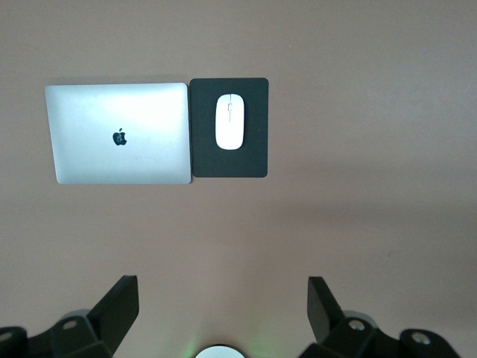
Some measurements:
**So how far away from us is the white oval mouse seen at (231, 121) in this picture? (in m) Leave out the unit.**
0.604

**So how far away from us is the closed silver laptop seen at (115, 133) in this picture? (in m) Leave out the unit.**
0.617

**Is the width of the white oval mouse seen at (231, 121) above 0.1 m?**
No

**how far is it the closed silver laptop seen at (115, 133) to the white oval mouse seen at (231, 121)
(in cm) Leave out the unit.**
25.0

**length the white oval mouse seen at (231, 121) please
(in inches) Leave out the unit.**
4.5

